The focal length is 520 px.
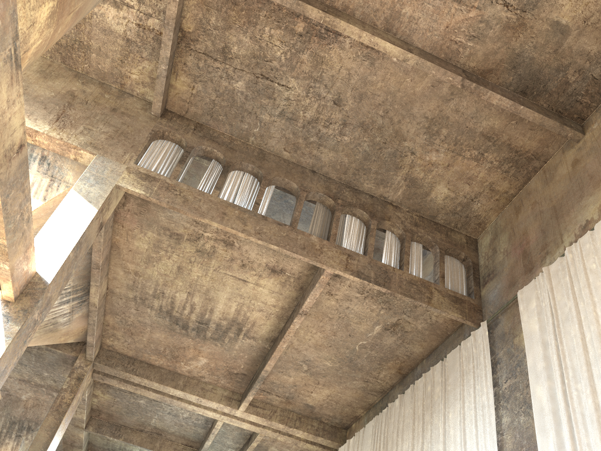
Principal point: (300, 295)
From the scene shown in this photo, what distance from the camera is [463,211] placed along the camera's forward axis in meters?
12.2

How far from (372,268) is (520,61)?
4.71 meters

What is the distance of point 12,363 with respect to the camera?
772cm

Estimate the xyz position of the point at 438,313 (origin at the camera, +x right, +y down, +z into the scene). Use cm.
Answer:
(292, 38, 1089)

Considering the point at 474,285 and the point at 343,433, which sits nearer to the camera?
the point at 474,285

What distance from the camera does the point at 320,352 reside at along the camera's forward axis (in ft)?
45.1

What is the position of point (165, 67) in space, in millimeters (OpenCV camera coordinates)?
(-2718, -4568, 10364)

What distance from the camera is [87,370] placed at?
1499 centimetres

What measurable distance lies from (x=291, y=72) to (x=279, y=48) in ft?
1.72

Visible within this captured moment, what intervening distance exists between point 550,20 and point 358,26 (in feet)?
10.8

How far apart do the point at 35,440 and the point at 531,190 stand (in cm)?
1354

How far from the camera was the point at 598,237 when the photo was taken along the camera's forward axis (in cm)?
826

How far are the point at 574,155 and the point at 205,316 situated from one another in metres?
9.13

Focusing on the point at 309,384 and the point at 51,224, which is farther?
the point at 309,384

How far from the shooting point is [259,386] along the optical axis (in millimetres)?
14566

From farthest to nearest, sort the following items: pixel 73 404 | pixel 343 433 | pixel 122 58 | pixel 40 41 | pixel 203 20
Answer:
pixel 343 433
pixel 73 404
pixel 122 58
pixel 203 20
pixel 40 41

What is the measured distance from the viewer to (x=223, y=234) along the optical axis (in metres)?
11.1

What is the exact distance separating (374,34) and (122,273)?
7845 millimetres

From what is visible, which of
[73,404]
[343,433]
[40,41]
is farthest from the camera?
[343,433]

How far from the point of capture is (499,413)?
937 cm

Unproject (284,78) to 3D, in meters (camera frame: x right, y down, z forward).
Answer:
(-0.32, -4.42, 10.51)

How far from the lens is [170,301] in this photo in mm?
13203

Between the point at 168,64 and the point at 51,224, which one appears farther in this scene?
the point at 168,64
